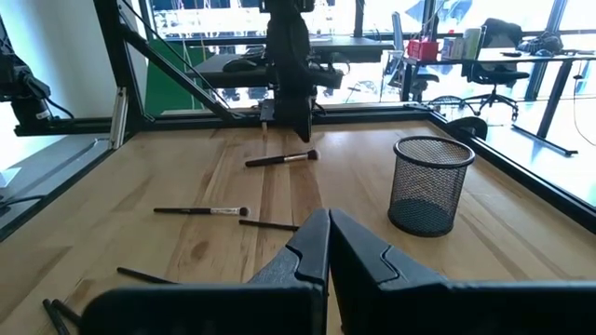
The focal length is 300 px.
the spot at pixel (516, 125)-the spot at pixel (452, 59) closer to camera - the spot at pixel (452, 59)
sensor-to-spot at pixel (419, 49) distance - 7.6 ft
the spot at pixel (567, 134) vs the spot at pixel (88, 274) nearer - the spot at pixel (88, 274)
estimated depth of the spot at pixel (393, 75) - 9.4 ft
